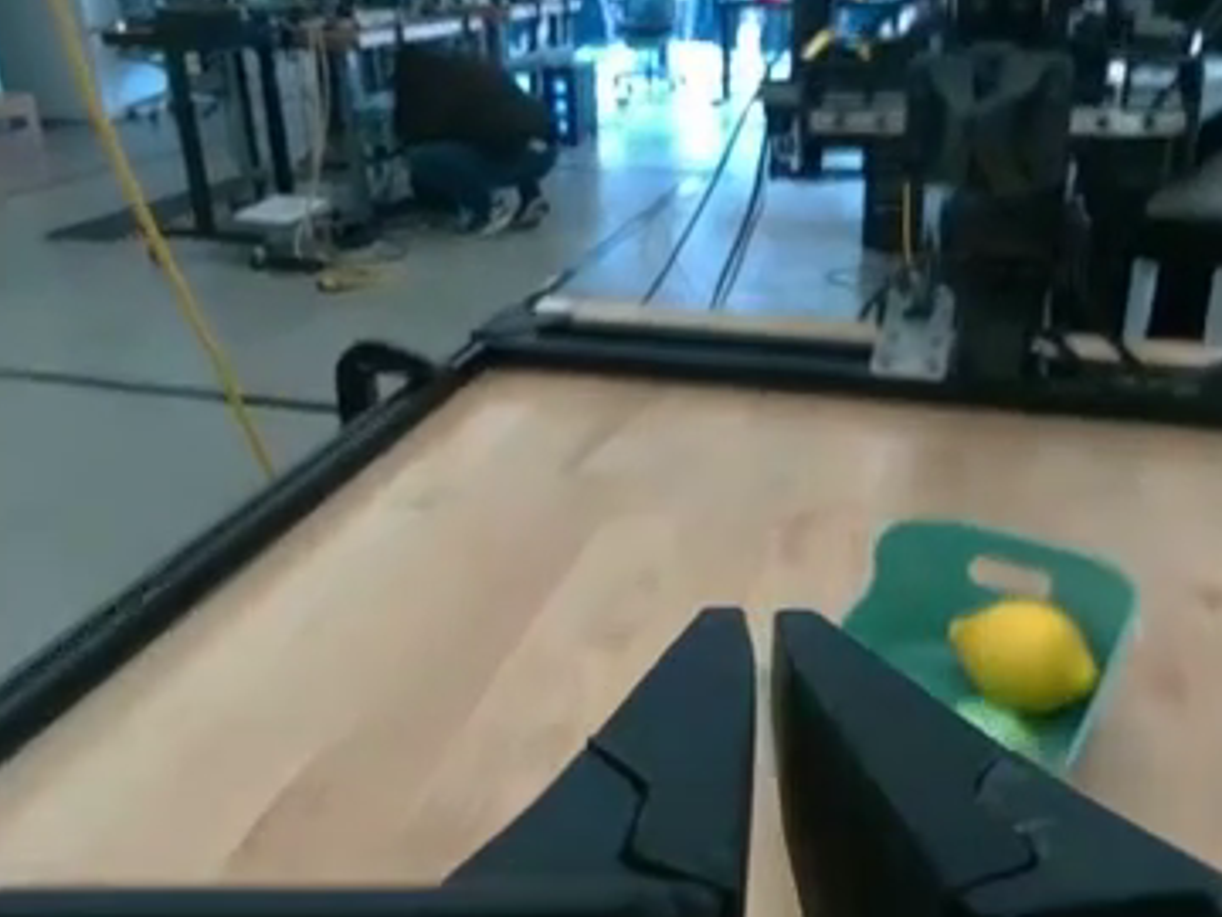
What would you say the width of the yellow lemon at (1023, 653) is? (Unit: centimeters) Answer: I'd put it at 4.2cm.
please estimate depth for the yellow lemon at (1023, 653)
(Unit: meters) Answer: Around 0.407m.
